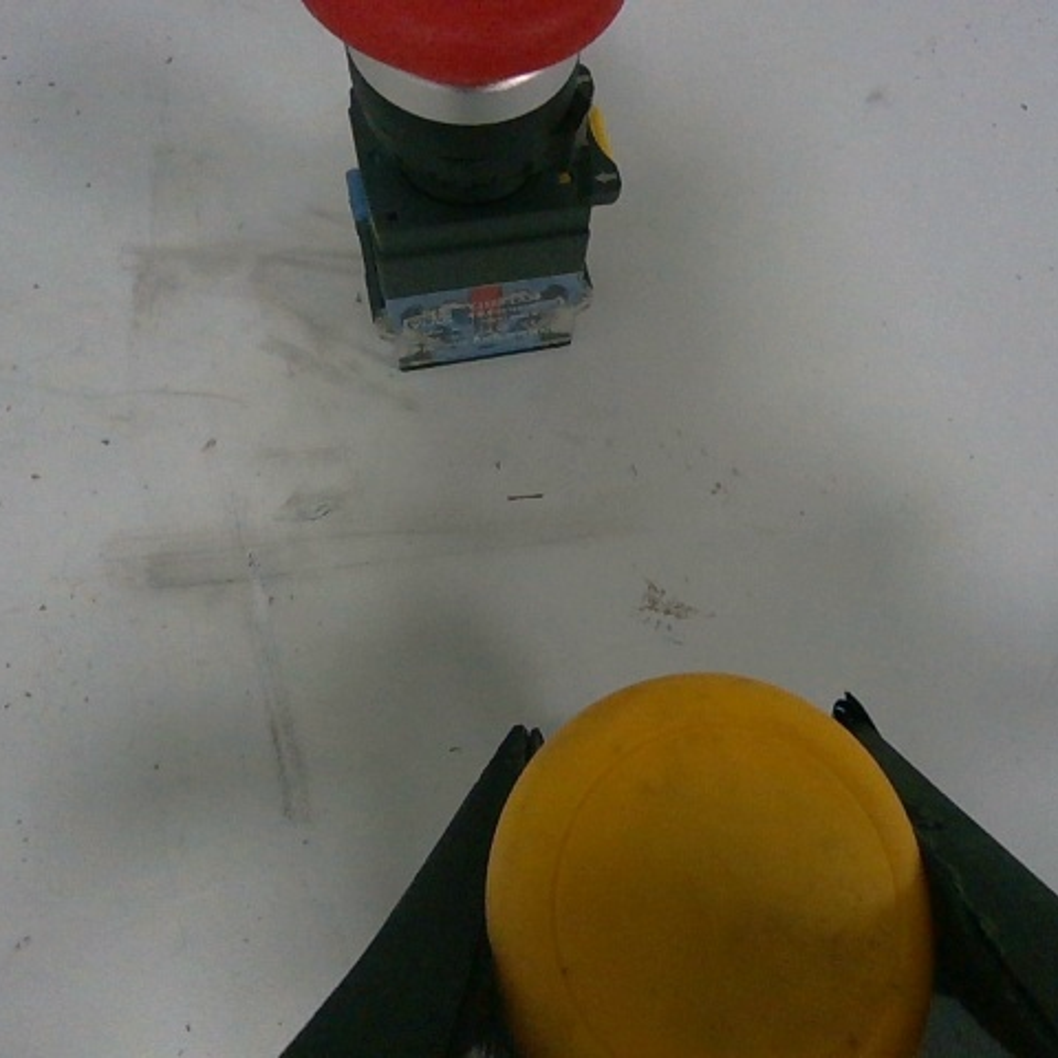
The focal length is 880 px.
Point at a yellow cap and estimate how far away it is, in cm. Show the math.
Location: (706, 880)
Edge pixels: (490, 866), (920, 866)
Apparent span = 920 − 490 = 430 px
True span ≈ 3.6 cm
Depth = focal length × true span / apparent span = 880 × 3.6 / 430 = 7.4 cm
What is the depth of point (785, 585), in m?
0.154
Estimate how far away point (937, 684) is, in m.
0.152
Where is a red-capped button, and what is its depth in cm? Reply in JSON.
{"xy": [452, 42], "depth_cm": 9.1}
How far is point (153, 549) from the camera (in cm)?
14.4
